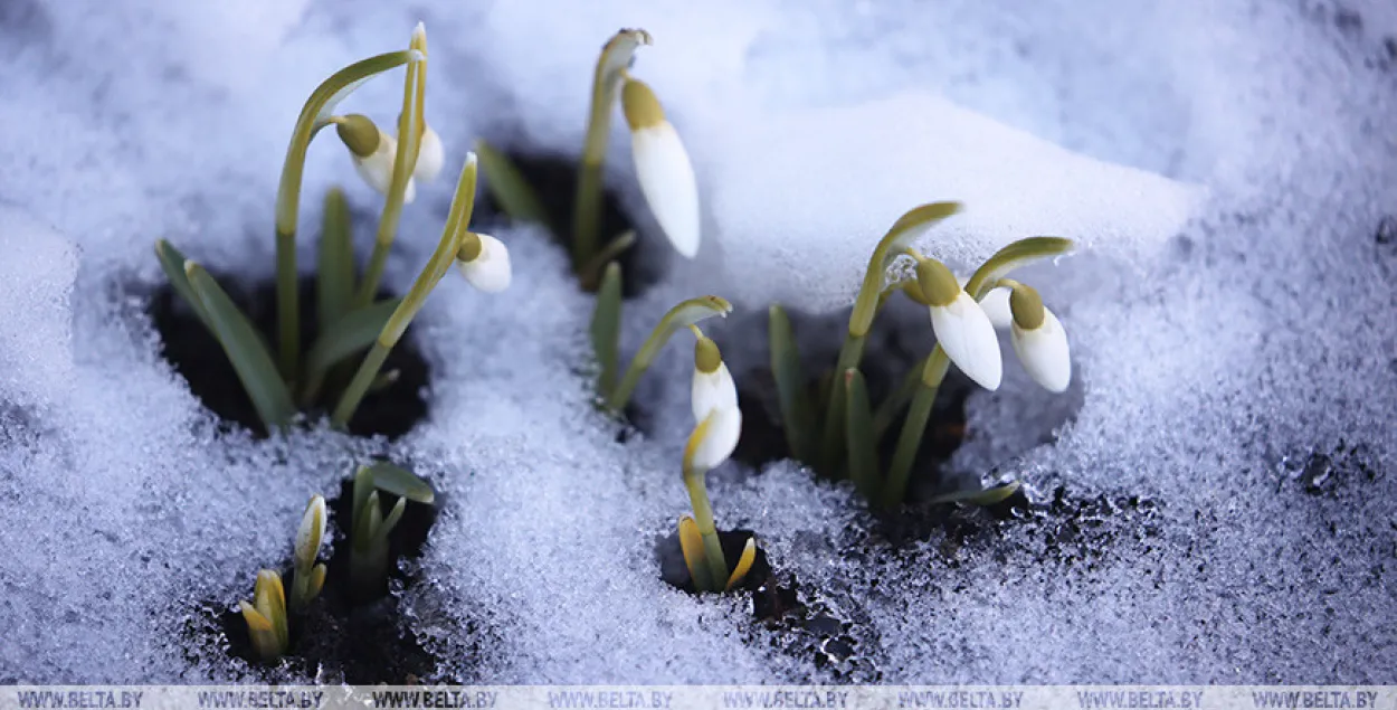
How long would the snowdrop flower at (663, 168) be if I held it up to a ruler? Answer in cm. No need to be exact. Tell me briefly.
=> Around 3 centimetres, longest side.
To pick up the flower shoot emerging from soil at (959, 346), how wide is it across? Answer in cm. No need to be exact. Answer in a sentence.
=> I'd say 4 centimetres.
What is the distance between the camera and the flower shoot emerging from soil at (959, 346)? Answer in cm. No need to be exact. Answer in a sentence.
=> Its depth is about 22 centimetres.
